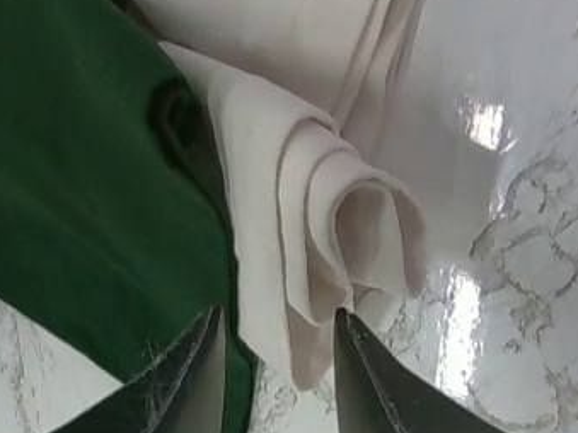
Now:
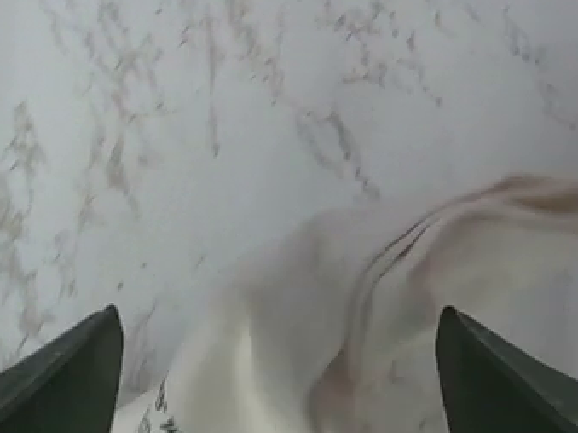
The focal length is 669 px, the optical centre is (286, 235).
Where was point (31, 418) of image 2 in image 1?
on the gripper
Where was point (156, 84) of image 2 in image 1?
out of view
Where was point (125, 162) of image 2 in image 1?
out of view
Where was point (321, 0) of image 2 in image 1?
out of view
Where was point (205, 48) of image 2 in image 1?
out of view
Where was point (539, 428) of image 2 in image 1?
on the gripper
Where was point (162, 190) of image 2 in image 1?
out of view
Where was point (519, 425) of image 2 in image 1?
on the gripper
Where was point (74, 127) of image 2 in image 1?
out of view
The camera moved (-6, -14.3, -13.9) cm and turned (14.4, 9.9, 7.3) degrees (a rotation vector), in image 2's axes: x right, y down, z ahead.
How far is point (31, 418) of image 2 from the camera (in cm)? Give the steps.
Match in image 1: it moves with the camera, so can't triangulate
Depth by eye ≈ 9.7 cm
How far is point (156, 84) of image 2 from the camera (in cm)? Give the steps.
Match in image 1: out of view, so can't triangulate
Depth by eye ≈ 39.8 cm
